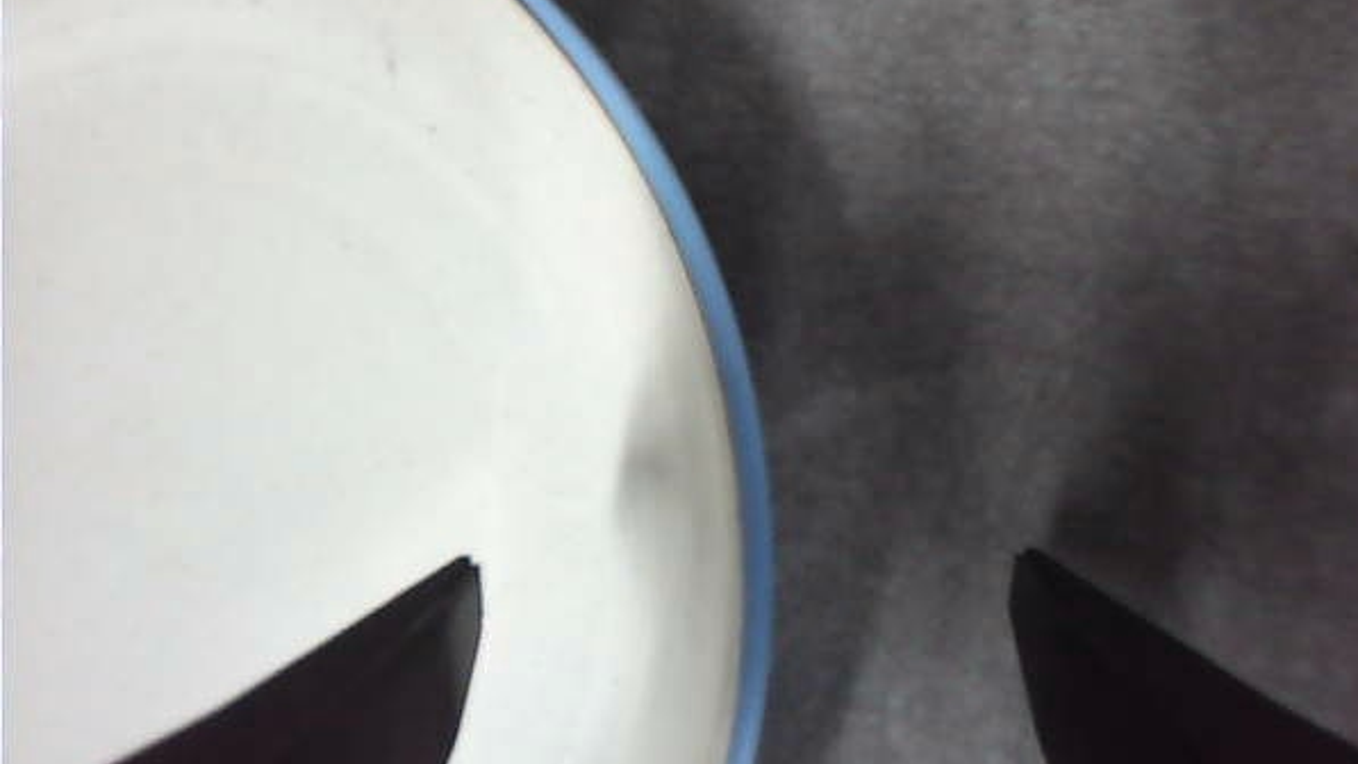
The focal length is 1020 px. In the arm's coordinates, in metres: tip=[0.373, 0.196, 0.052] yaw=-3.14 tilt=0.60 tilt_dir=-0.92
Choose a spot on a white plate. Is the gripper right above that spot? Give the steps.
White plate: pixel (294, 255)
Where the gripper would land: (754, 588)
Gap right in the picture ≈ -0.079 m
Gap up in the picture ≈ 0.045 m
Picture right, in the arm's axes = (cos(yaw), sin(yaw)) = (cos(-3.14), sin(-3.14)) = (-1.000, -0.002)
Picture up, in the arm's axes = (-sin(yaw), cos(yaw)) = (0.002, -1.000)
Move = gap right × picture right + gap up × picture up = -0.079 × (-1.000, -0.002) + 0.045 × (0.002, -1.000) = (0.079, -0.045) m
Target = tip + move = (0.373, 0.196) + (0.079, -0.045) = (0.452, 0.151) m
Length of the move = √(0.079² + (-0.045)²) = 0.091 m
Lined up (within 0.02 m)? 0.091 ≥ 0.02, so no
